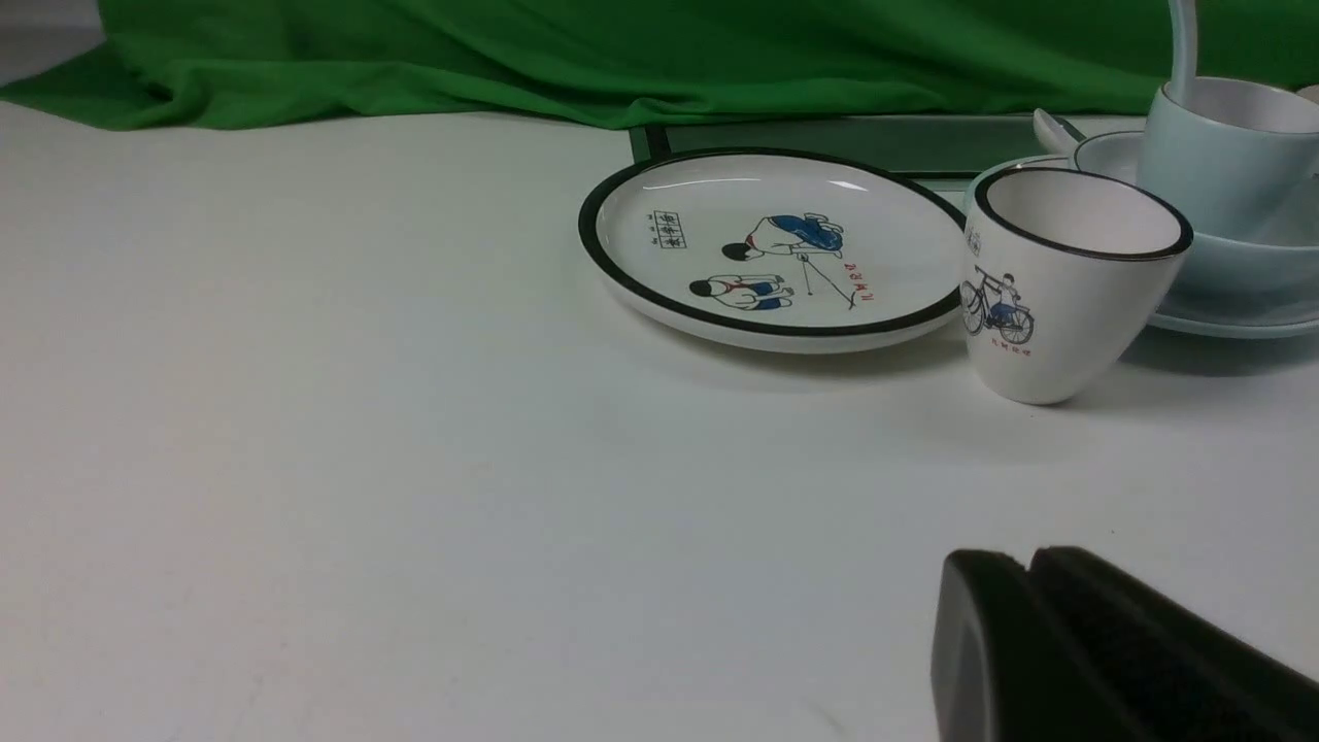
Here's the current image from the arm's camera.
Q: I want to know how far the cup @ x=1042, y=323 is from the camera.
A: 33.4 cm
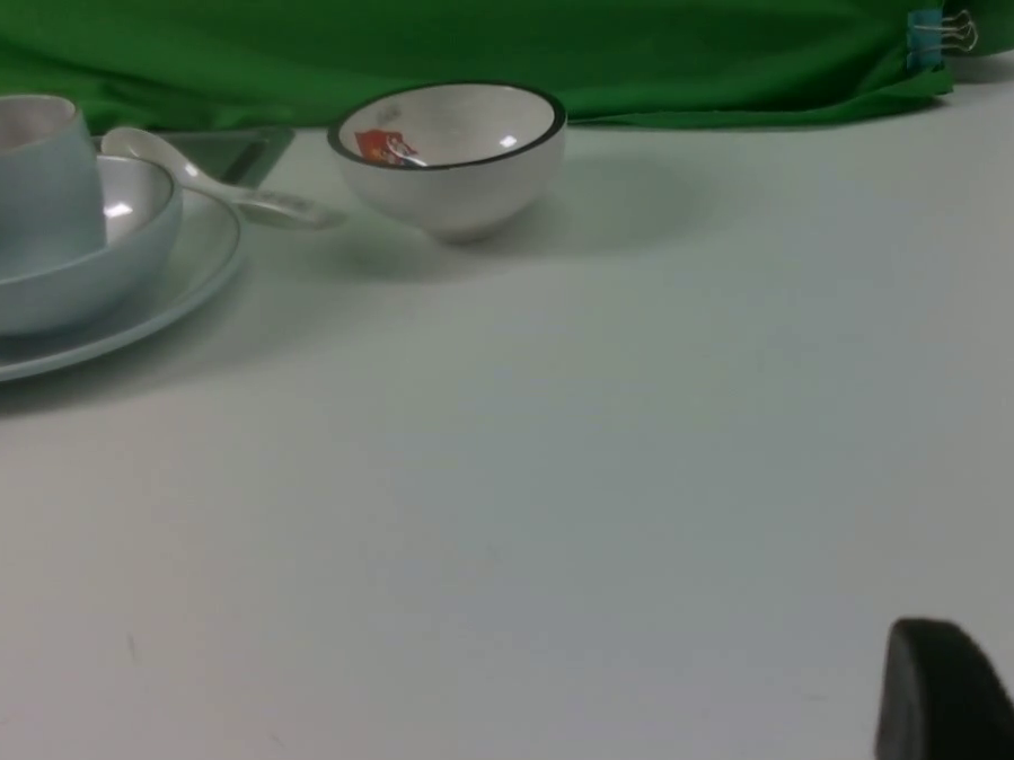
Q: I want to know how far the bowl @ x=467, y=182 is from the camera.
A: 45.0 cm
